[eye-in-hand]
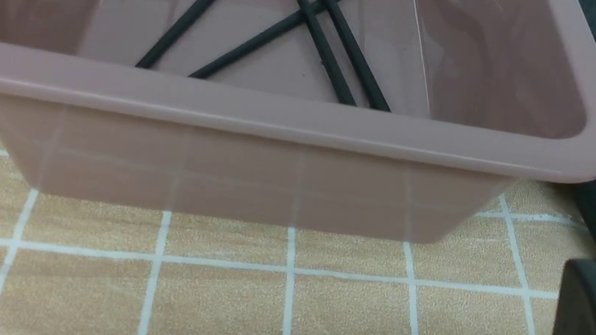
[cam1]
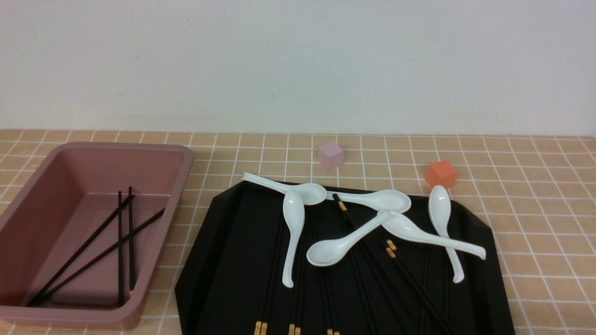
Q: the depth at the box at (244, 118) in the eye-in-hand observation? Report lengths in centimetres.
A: 17.8 cm
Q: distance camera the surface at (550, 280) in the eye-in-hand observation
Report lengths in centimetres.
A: 27.3 cm
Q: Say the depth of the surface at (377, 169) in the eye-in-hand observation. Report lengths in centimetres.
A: 21.4 cm
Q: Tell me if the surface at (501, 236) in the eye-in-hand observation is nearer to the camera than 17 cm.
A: no
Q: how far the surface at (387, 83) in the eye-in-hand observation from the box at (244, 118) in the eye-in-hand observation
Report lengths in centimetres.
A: 17.8 cm
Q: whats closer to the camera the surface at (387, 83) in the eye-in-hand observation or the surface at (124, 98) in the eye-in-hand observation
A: the surface at (124, 98) in the eye-in-hand observation
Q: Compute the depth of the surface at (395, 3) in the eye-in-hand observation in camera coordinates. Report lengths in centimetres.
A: 39.2 cm
